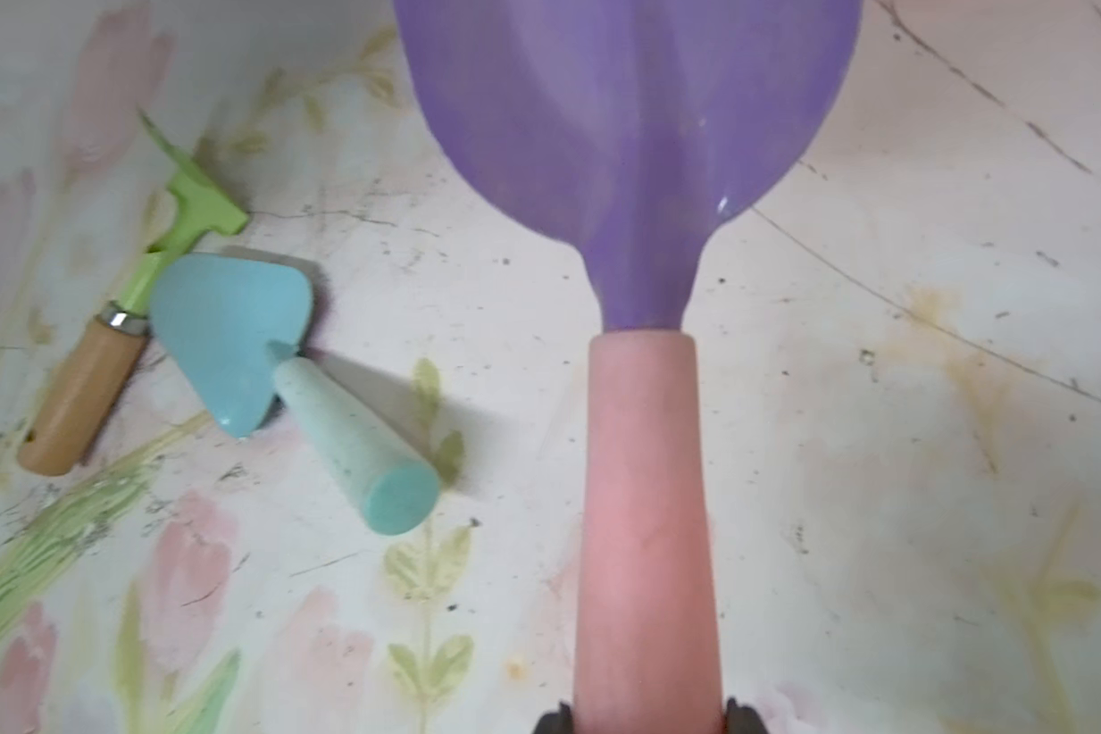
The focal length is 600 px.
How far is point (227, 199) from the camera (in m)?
0.293
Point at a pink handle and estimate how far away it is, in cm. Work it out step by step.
Position in the image: (646, 689)
Endpoints: (577, 642), (718, 640)
Span in pixels = √((718 − 577)² + (642 − 640)²) = 141 px
Actual span ≈ 2.0 cm
Distance from the camera = focal length × actual span ÷ span in pixels = 600 × 2.0 ÷ 141 = 8.5 cm
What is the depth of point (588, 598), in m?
0.086
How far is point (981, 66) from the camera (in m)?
0.174
